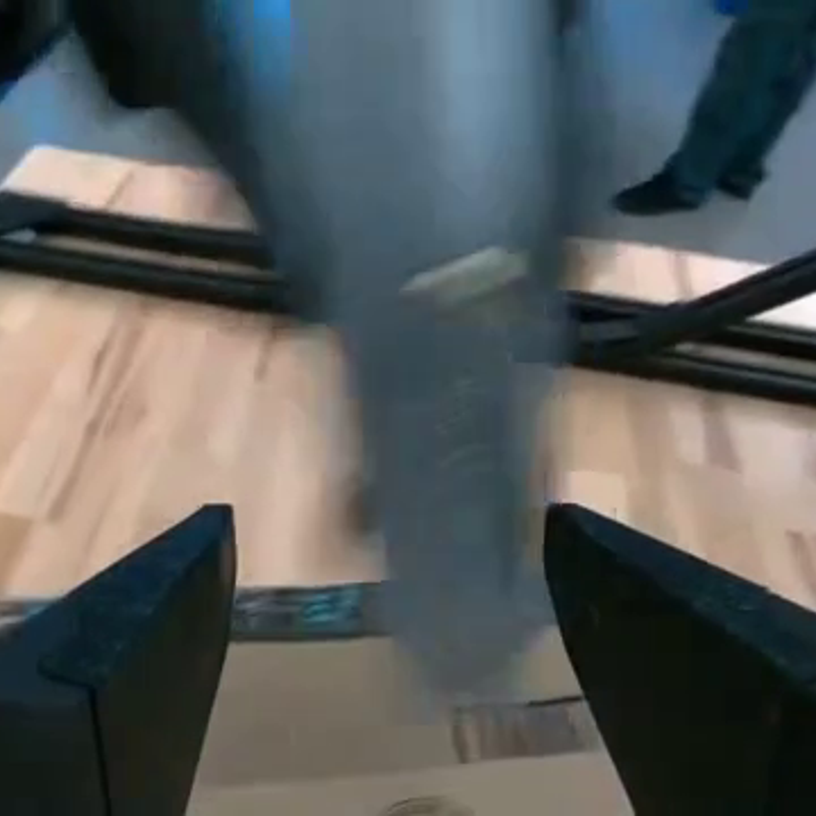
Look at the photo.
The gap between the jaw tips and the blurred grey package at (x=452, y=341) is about 0.037 m.
